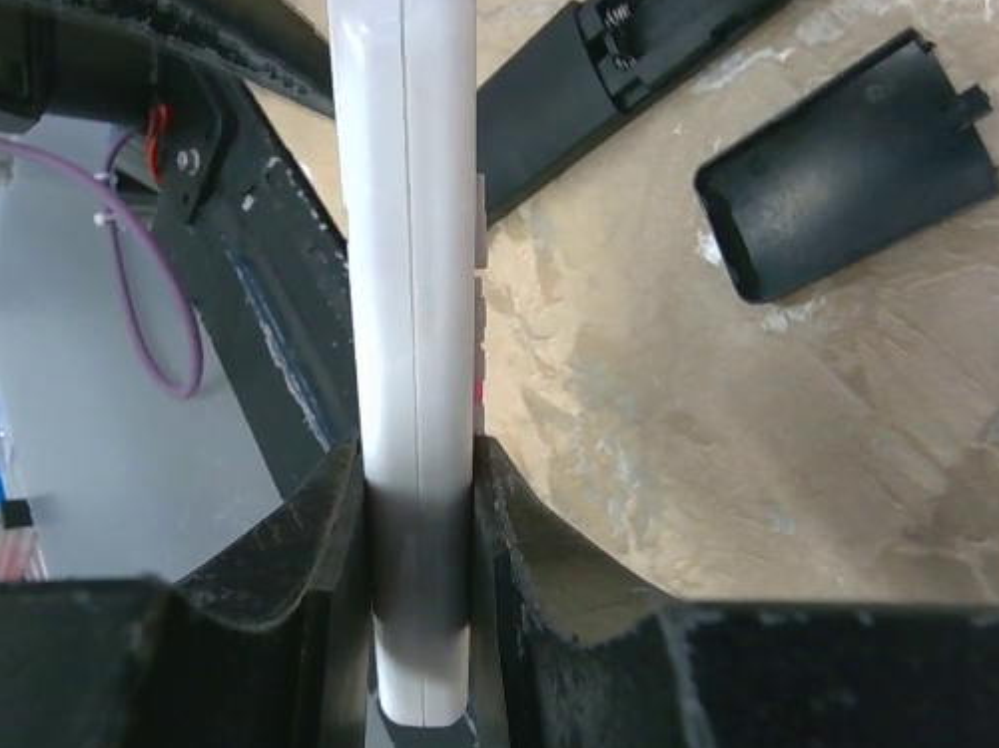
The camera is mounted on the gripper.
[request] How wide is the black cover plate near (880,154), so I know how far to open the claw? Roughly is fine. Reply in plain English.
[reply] It measures about 38mm.
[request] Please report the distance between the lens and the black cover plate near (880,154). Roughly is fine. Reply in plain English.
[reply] Around 165mm.
